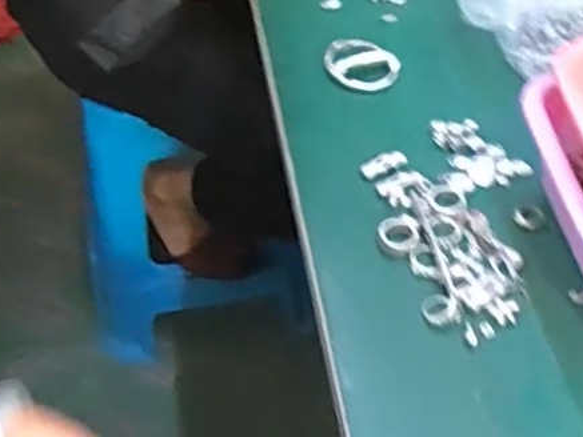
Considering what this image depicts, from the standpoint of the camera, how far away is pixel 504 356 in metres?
0.469

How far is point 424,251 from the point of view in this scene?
51.7cm

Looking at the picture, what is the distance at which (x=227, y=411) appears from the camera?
1285 millimetres

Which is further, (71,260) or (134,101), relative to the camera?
(71,260)

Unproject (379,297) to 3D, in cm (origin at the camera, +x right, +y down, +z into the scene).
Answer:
(5.6, 5.0, 49.4)

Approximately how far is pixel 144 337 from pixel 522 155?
84.1cm

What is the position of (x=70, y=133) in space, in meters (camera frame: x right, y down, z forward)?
(-0.428, -0.164, 1.499)

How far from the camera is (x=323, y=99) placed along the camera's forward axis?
0.639m

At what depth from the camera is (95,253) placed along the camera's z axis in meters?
1.362

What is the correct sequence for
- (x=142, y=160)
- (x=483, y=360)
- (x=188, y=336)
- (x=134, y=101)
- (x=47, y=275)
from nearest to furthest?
(x=483, y=360), (x=134, y=101), (x=142, y=160), (x=188, y=336), (x=47, y=275)

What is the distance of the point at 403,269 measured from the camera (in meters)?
0.509

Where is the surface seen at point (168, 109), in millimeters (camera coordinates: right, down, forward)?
(-154, -137, 977)

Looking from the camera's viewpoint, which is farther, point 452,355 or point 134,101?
point 134,101

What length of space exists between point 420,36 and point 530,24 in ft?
0.313

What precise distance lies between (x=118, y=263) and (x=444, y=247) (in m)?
0.795

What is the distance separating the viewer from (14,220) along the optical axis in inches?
59.11

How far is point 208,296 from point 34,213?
1.479 feet

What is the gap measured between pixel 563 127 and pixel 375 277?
167mm

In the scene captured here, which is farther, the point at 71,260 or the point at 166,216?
the point at 71,260

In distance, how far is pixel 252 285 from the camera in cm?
122.4

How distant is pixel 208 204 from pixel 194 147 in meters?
0.112

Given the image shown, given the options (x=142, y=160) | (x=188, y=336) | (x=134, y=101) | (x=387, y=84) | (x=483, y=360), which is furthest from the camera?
(x=188, y=336)

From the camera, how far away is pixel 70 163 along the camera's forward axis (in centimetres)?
143.1
